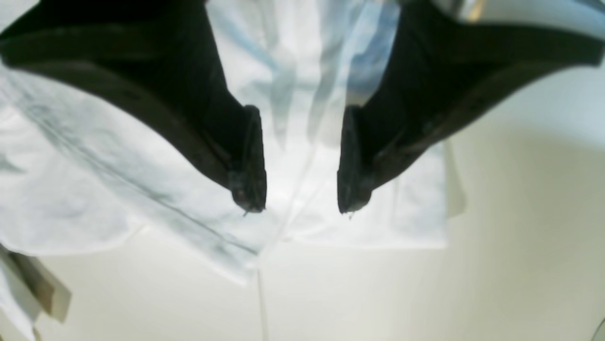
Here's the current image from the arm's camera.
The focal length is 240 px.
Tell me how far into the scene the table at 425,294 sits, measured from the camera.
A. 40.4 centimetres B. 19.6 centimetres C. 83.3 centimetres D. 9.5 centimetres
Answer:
B. 19.6 centimetres
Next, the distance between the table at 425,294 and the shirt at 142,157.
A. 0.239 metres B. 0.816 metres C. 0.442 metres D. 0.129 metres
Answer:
A. 0.239 metres
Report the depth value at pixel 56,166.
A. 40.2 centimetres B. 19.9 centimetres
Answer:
B. 19.9 centimetres
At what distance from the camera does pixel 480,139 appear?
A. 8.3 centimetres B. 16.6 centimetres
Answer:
B. 16.6 centimetres
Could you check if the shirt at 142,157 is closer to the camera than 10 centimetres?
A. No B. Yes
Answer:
A. No
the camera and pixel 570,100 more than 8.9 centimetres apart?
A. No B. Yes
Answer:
B. Yes
